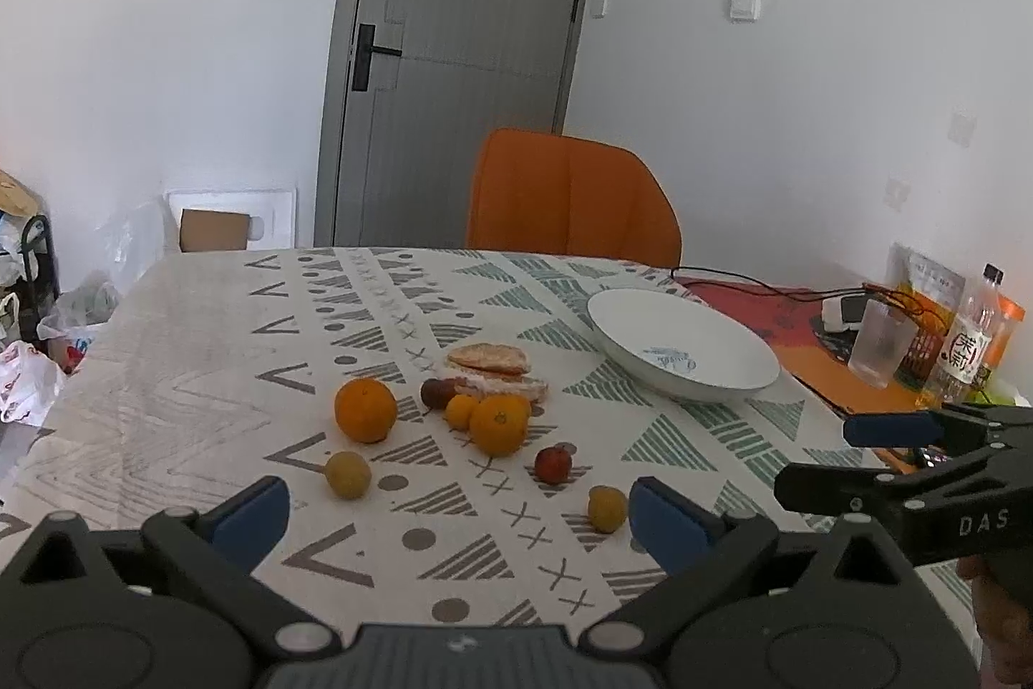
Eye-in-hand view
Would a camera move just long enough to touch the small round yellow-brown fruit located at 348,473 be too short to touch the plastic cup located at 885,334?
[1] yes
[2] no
1
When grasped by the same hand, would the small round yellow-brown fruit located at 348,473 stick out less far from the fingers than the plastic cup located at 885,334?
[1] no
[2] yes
2
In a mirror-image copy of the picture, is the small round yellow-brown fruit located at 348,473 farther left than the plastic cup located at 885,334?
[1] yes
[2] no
2
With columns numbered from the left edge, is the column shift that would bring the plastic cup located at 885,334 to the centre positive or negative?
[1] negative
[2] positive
1
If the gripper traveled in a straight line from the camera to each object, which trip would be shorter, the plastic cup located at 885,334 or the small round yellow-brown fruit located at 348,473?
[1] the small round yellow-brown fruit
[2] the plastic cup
1
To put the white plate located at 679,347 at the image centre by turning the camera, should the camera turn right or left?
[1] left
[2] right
2
